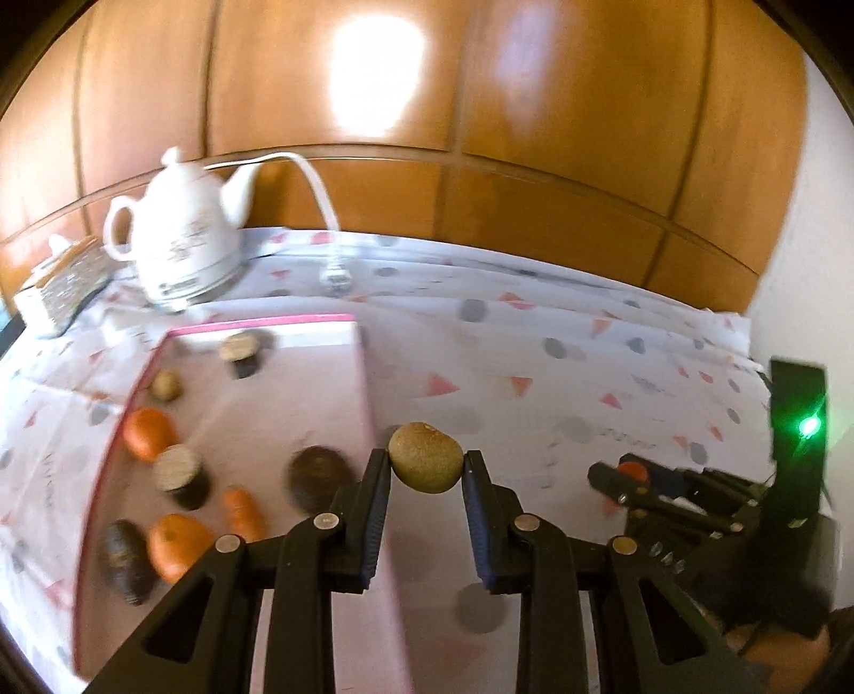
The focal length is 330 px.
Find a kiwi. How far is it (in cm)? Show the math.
Location: (426, 457)
Edge pixels: (410, 487), (439, 430)
Span in the image = sqrt((439 - 410)^2 + (487 - 430)^2) = 64 px
True span ≈ 2.3 cm
Depth = focal length * true span / span in the image = 330 * 2.3 / 64 = 11.9 cm
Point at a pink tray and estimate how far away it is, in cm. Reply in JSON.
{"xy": [320, 392], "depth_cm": 24.3}
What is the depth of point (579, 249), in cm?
46.0
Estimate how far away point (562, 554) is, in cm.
6.3
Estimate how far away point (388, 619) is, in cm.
12.1
